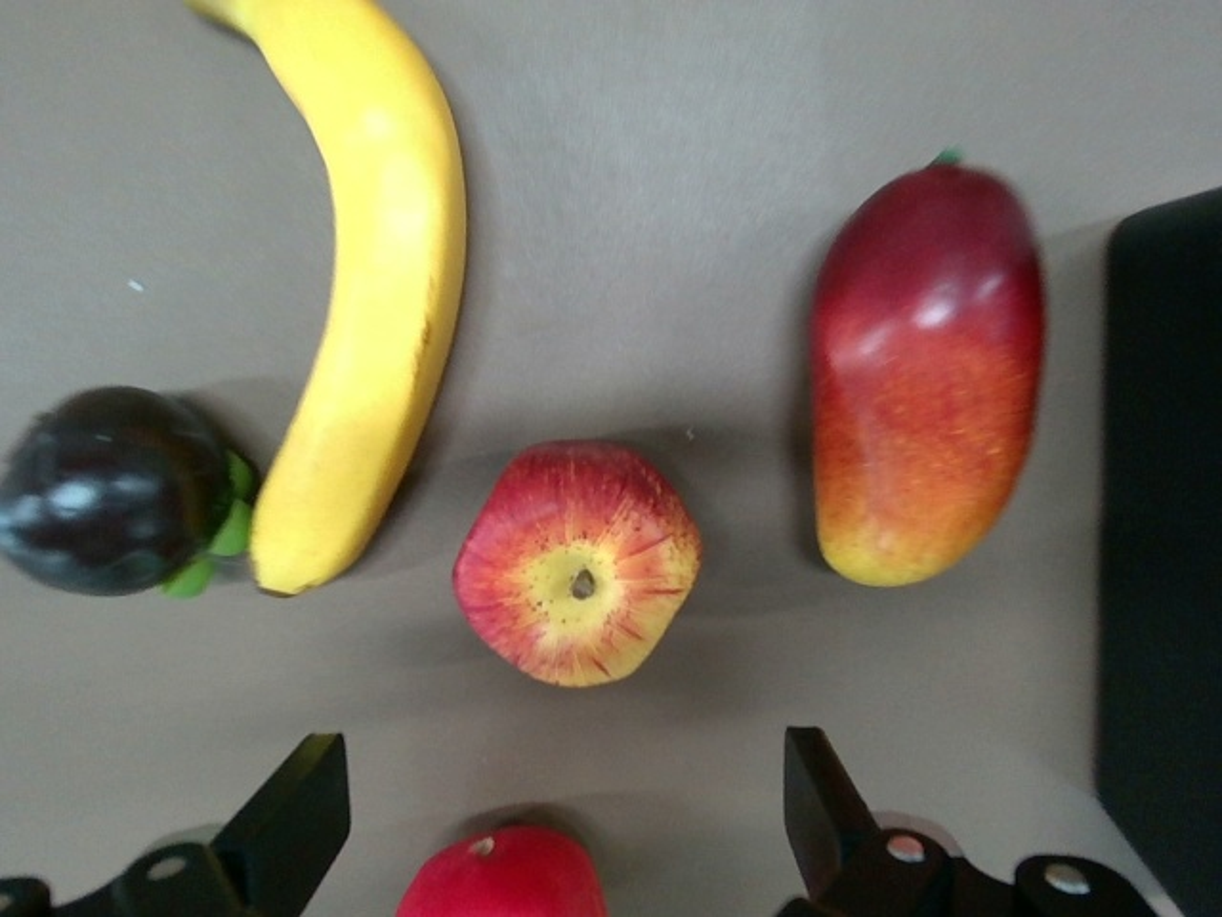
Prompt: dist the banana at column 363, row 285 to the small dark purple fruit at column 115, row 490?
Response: 8.8 centimetres

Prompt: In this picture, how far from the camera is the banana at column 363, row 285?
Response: 20.2 centimetres

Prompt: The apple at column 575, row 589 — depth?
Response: 19.9 centimetres

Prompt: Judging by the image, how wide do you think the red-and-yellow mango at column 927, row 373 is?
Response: 6.0 centimetres

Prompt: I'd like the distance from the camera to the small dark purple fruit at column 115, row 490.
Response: 20.2 centimetres

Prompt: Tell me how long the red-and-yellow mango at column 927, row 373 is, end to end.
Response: 11.5 centimetres

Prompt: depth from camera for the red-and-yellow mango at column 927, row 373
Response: 19.0 centimetres

